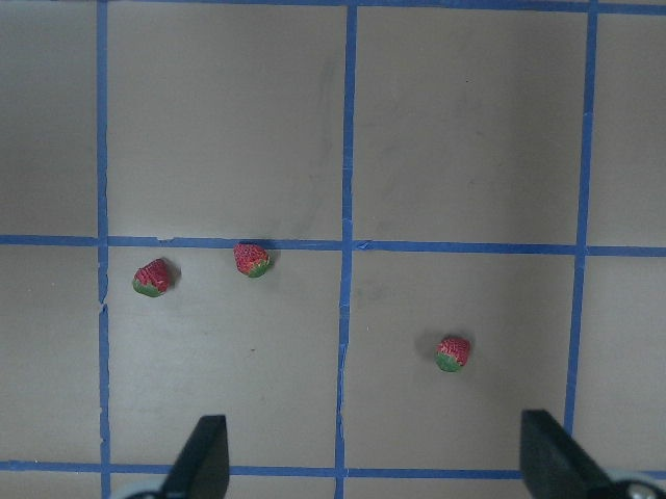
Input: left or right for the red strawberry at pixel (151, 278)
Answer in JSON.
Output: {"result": "left"}
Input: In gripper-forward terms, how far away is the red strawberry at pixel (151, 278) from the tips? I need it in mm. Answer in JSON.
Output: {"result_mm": 296}
